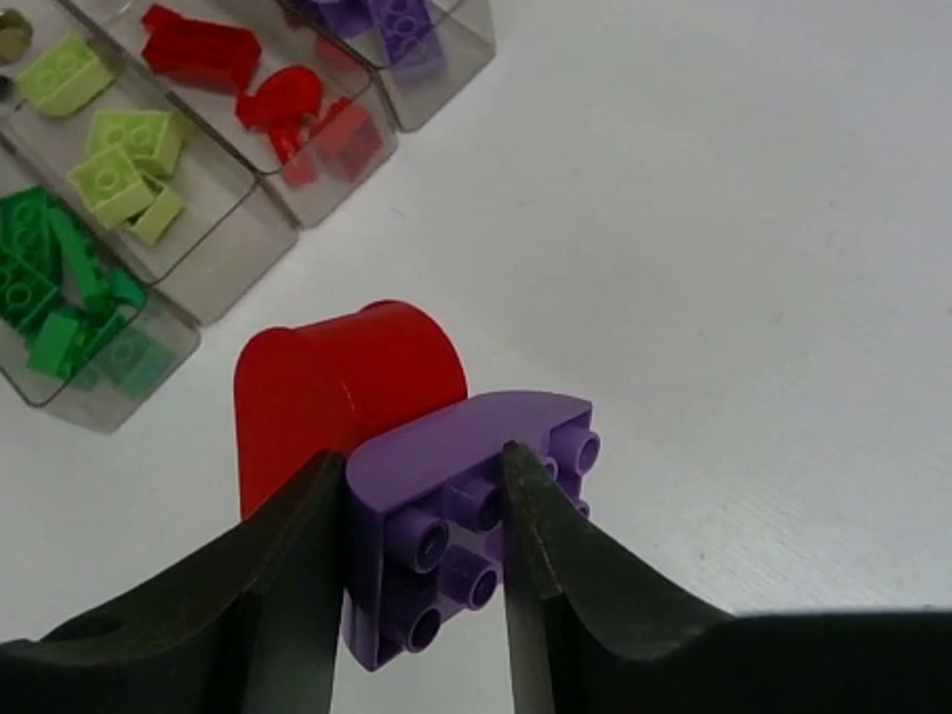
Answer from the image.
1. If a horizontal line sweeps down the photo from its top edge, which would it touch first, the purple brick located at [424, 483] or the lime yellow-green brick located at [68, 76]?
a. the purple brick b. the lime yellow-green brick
b. the lime yellow-green brick
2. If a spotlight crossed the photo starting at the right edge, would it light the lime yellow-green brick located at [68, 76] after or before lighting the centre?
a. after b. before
a. after
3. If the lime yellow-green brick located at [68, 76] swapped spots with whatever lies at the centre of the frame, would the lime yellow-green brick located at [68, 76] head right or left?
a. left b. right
b. right
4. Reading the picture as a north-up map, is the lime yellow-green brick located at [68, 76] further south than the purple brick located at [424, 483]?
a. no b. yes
a. no
